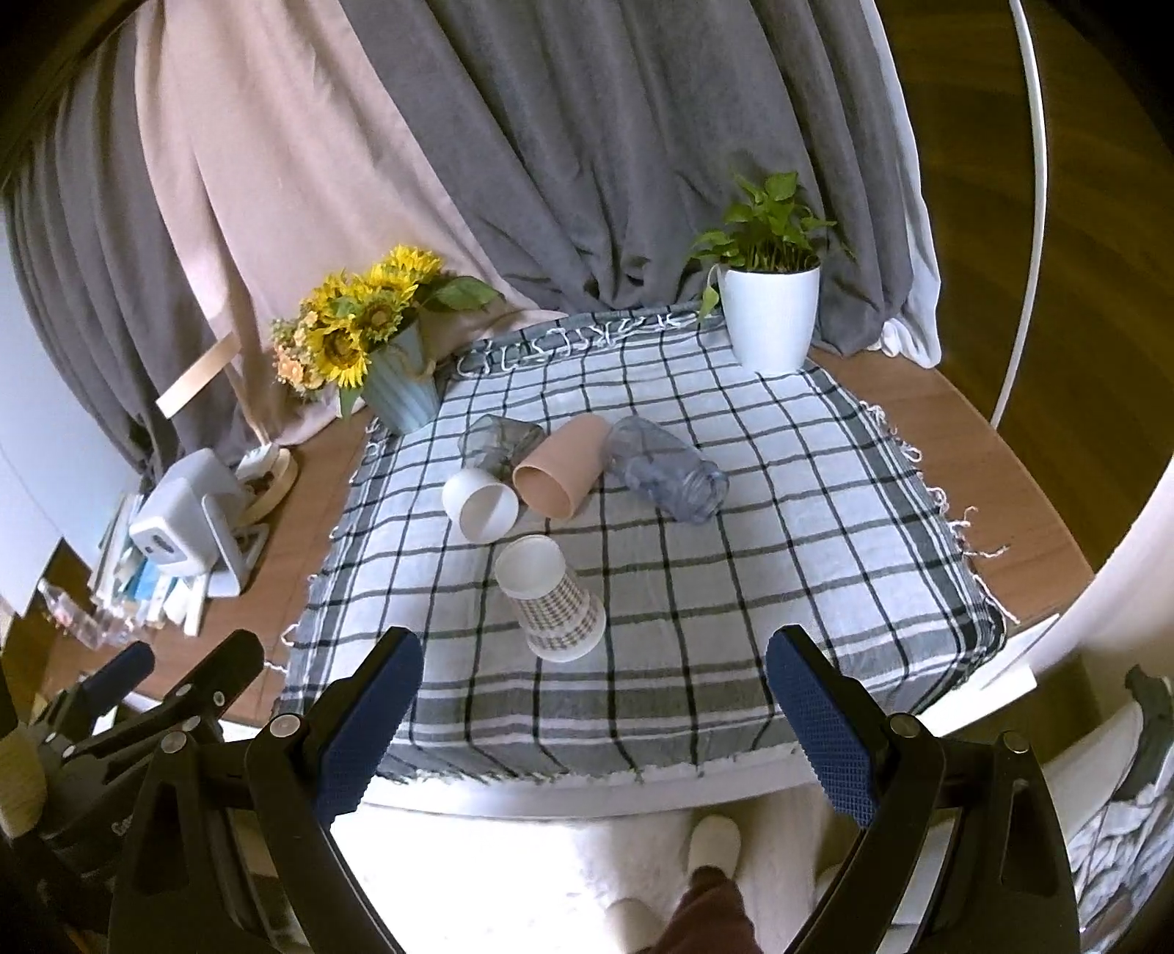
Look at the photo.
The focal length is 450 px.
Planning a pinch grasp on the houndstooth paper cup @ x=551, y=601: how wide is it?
2.1 in

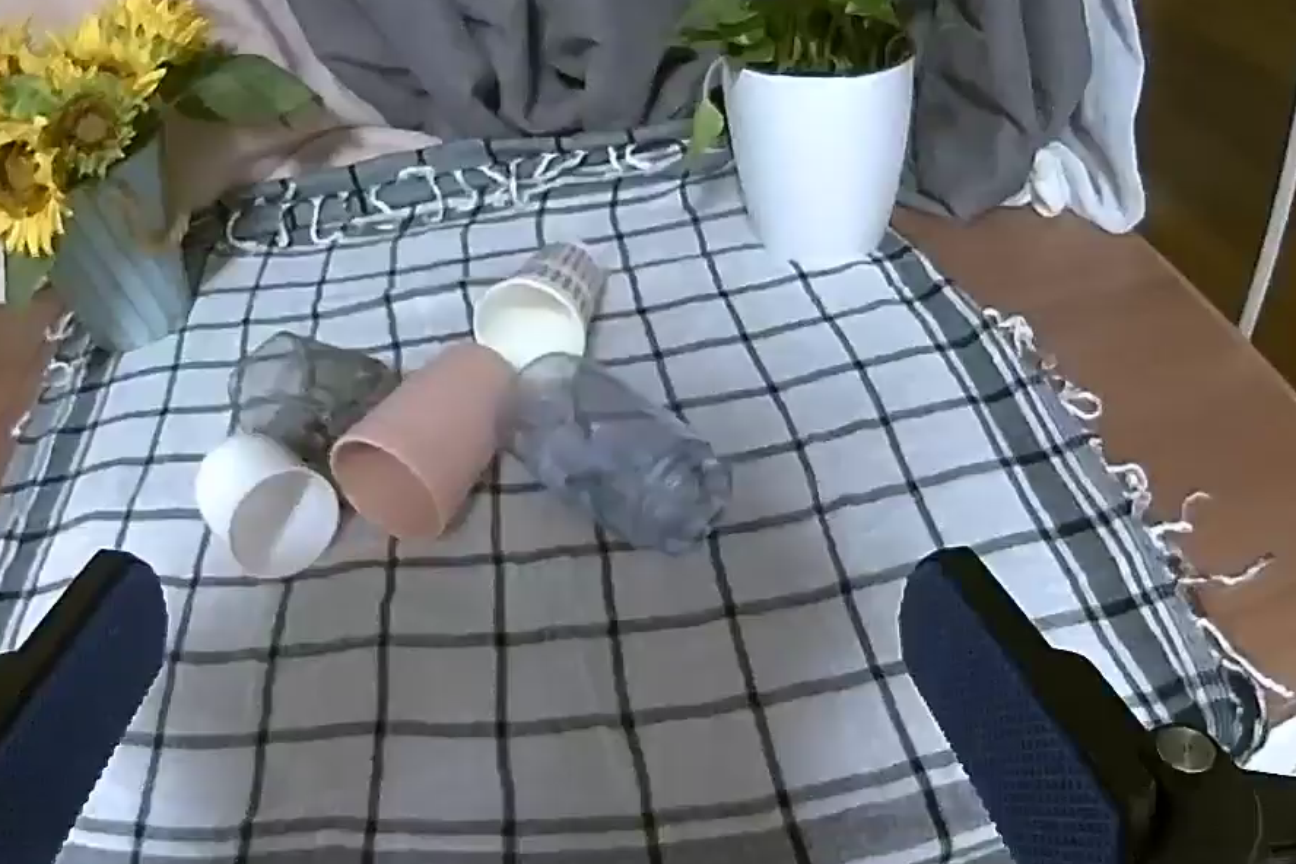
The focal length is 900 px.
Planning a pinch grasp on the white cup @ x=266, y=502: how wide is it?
3.3 in

